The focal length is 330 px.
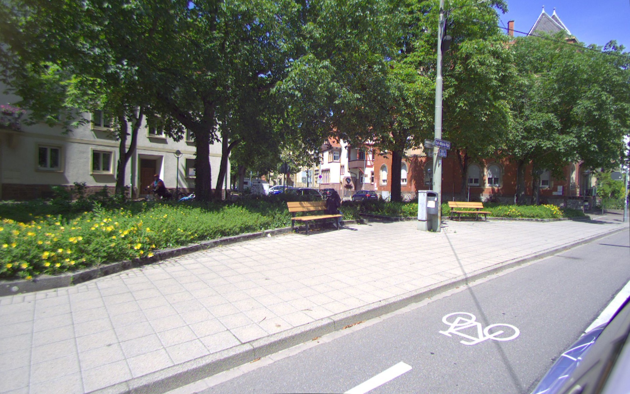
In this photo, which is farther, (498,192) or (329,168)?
(329,168)

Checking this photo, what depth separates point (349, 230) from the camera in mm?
9667

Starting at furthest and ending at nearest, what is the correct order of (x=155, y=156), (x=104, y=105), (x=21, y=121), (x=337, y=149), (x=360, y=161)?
(x=337, y=149) > (x=360, y=161) > (x=155, y=156) > (x=21, y=121) > (x=104, y=105)

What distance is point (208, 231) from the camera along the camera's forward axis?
6.88 m

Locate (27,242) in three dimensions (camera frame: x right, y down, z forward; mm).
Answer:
(-3581, 599, 4111)

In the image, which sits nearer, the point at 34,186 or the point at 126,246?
the point at 126,246

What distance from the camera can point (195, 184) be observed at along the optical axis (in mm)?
12978

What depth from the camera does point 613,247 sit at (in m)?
9.56

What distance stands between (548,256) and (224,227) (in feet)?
25.7

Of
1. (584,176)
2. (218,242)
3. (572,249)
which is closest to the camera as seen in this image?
(218,242)

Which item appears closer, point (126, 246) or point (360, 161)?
point (126, 246)

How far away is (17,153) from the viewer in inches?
766

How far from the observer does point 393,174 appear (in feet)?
66.1

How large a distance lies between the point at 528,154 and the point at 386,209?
41.9ft

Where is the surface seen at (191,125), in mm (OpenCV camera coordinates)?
(-4202, -2297, 11511)

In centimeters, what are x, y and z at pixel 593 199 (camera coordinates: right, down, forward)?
(2786, 54, 3207)

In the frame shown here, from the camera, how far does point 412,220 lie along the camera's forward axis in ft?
45.0

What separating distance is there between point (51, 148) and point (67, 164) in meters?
1.28

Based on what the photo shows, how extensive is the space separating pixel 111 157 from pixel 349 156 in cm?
4056

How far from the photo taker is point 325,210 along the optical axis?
33.4 feet

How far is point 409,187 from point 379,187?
7.17 meters

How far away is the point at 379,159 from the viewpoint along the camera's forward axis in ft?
143

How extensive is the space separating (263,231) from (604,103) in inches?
805
